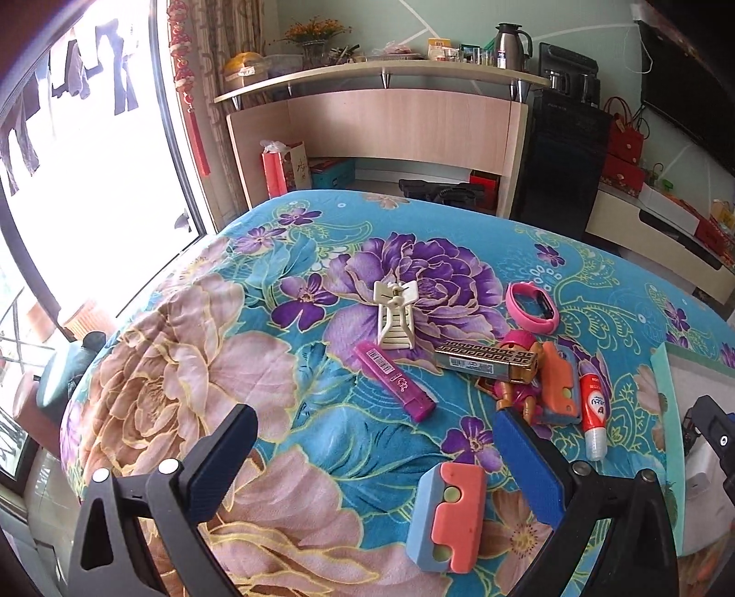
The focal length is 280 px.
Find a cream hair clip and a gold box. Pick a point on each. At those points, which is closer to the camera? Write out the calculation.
Cream hair clip: pixel (394, 317), depth ≈ 22.5 cm
Gold box: pixel (487, 363), depth ≈ 18.7 cm
Depths: 18.7 < 22.5
Closer to the camera: gold box
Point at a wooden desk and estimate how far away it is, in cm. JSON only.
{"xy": [381, 124], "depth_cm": 116.9}
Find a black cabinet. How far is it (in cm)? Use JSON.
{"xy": [561, 161], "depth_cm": 82.7}
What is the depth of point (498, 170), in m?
1.137
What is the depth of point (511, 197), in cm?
83.1
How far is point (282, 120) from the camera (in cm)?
120.9
